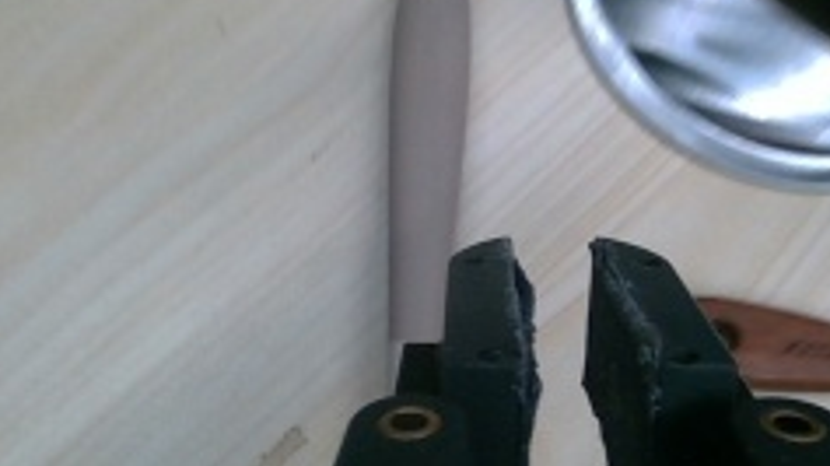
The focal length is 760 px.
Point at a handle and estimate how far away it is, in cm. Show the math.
Location: (432, 22)
Opposite edges: (390, 141), (464, 141)
Span in the image = 464 - 390 = 74 px
Actual span ≈ 2.1 cm
Depth = focal length × actual span / span in the image = 760 × 2.1 / 74 = 21.6 cm
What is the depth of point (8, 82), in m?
0.221
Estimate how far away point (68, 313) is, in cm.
20.6
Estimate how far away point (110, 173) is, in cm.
21.6
